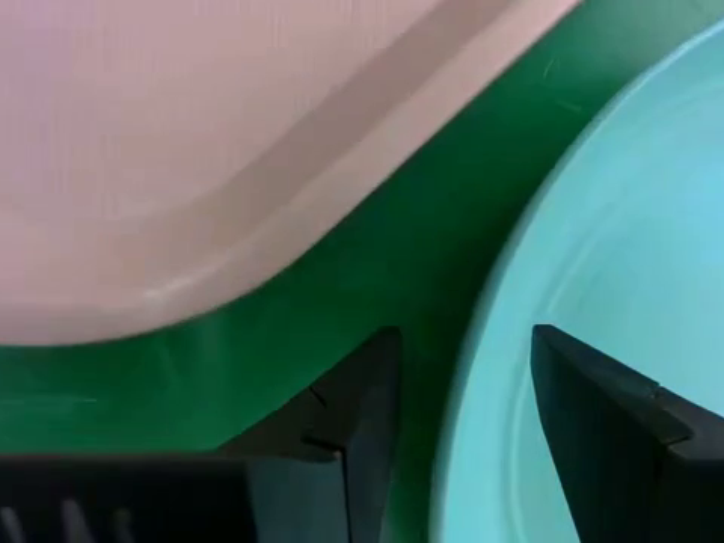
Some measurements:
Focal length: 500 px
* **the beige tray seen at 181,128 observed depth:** 111mm
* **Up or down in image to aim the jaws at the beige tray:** up
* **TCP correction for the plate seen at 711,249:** right 74mm; up 9mm
